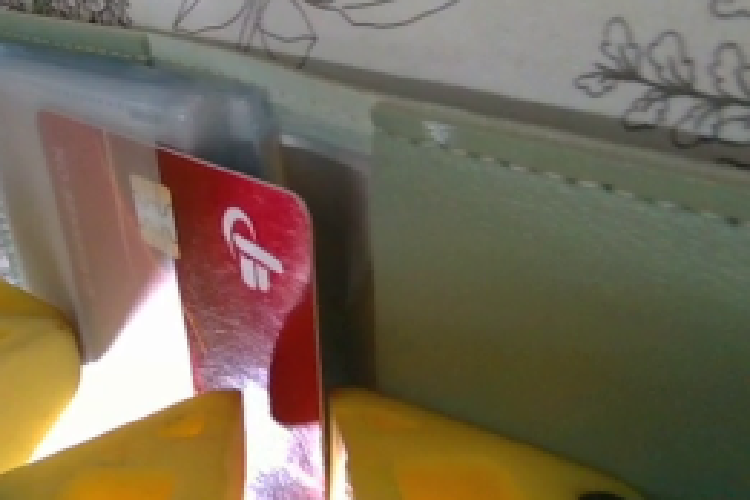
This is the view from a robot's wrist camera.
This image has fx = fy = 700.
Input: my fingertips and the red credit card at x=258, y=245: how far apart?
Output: 1.1 inches
